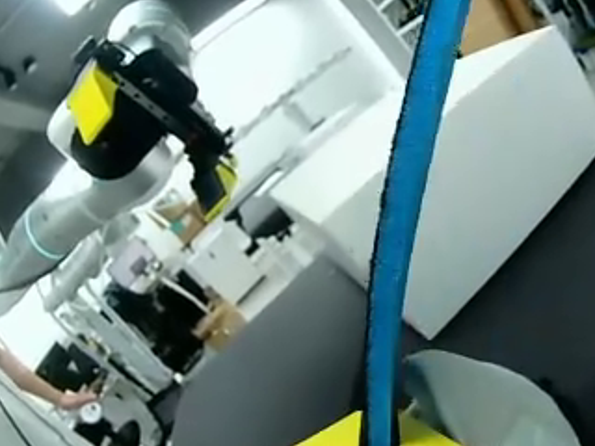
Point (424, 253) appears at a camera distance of 0.30 m.
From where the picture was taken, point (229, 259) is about 3.70 m away.
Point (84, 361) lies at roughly 1.91 m from the camera.
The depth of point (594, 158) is 0.32 m.
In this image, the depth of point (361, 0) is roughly 4.34 m.
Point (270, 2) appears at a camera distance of 4.29 m.
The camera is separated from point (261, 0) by 4.27 m.
